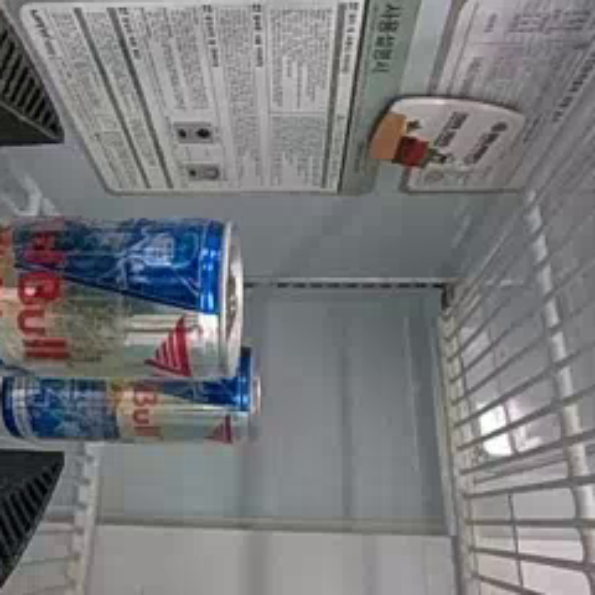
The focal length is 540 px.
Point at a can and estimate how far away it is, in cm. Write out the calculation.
Location: (26, 296)
Endpoints: (24, 221), (24, 373)
Apparent size = 373 - 221 = 152 px
Real size: about 4.6 cm
Distance from the camera = focal length * real size / apparent size = 540 * 4.6 / 152 = 16.3 cm
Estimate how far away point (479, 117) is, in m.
0.253
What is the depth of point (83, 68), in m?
0.243
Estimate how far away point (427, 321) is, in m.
0.461
